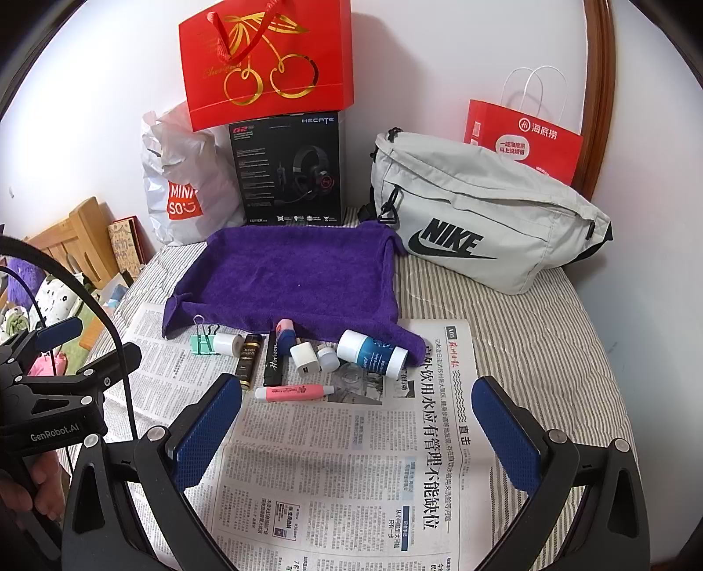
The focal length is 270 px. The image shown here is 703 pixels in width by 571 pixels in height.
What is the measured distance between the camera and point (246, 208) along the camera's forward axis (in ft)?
1.68

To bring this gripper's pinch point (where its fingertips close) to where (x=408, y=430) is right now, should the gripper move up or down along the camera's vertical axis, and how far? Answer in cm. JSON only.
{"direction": "down", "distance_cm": 9.8}

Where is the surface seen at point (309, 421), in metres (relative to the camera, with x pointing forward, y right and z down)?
(0.264, -0.052, 0.128)

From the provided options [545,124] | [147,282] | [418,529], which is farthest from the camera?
[147,282]

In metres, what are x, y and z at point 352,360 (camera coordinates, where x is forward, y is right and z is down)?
(0.296, -0.007, 0.067)

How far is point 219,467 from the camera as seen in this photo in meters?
0.21

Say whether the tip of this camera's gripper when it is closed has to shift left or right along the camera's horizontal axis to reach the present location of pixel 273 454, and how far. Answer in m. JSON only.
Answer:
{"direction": "left", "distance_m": 0.088}

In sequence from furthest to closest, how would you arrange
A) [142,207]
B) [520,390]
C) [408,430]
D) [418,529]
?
[142,207] > [520,390] > [408,430] > [418,529]

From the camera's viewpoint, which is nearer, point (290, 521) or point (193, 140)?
point (290, 521)

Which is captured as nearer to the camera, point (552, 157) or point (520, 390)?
point (520, 390)

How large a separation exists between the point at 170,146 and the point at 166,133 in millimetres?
27

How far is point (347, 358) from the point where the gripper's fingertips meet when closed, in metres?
0.17

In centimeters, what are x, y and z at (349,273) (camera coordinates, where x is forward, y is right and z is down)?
(42.2, -1.4, -4.2)

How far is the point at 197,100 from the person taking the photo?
334mm

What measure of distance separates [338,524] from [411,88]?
669mm

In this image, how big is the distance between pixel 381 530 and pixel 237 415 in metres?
0.19

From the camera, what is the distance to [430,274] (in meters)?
0.43

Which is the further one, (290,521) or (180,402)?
(180,402)

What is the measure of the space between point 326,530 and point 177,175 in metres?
0.55

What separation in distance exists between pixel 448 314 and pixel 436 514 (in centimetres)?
26.2

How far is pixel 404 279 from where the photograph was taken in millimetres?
421

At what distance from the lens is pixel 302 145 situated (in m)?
0.41

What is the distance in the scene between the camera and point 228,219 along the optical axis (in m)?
0.51

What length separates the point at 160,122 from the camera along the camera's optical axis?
0.27 meters

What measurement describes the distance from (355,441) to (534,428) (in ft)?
0.70

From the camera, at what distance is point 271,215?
52.3cm

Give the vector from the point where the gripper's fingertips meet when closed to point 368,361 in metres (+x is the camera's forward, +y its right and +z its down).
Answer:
(0.159, 0.010, 0.030)
